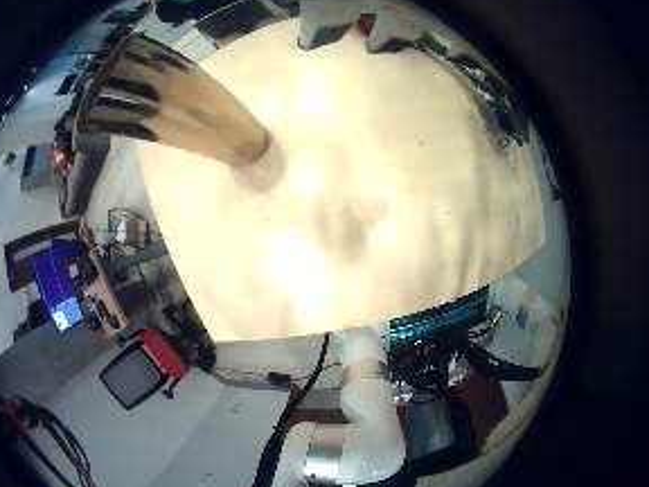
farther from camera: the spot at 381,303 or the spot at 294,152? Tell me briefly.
the spot at 381,303

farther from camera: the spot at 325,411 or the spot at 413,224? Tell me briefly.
the spot at 325,411

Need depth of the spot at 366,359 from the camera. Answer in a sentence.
It's about 28.0 centimeters away.

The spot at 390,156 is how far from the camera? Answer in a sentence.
The spot at 390,156 sits about 28.9 centimeters away.

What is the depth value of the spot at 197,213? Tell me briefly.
30.4 centimeters, roughly.

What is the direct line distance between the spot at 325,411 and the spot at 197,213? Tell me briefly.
Roughly 180.2 centimeters.

